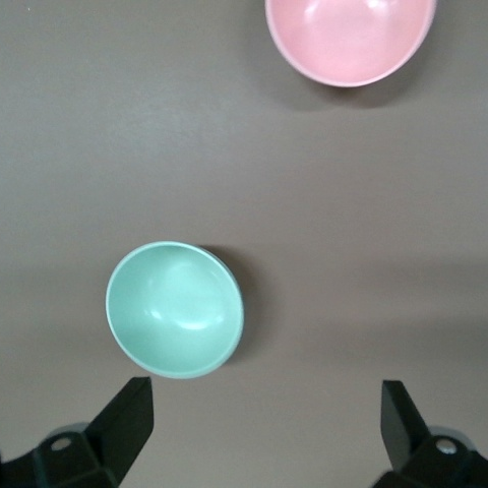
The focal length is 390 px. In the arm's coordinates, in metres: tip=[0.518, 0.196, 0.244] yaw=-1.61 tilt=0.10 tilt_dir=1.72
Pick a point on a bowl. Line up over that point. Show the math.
Bowl: pixel (345, 43)
Spot straight below the gripper: (308, 270)
Offset right in the picture ≈ 0.037 m
Offset up in the picture ≈ 0.217 m
Picture right, in the arm's axes = (cos(yaw), sin(yaw)) = (cos(-1.61), sin(-1.61)) = (-0.039, -0.999)
Picture up, in the arm's axes = (-sin(yaw), cos(yaw)) = (0.999, -0.039)
Move = offset right · picture right + offset up · picture up = 0.037 · (-0.039, -0.999) + 0.217 · (0.999, -0.039) = (0.215, -0.045) m
Target = tip + move = (0.518, 0.196) + (0.215, -0.045) = (0.733, 0.151) m
Length of the move = √(0.215² + (-0.045)²) = 0.220 m
Lined up before the move (within 0.02 m)? 0.220 ≥ 0.02, so no
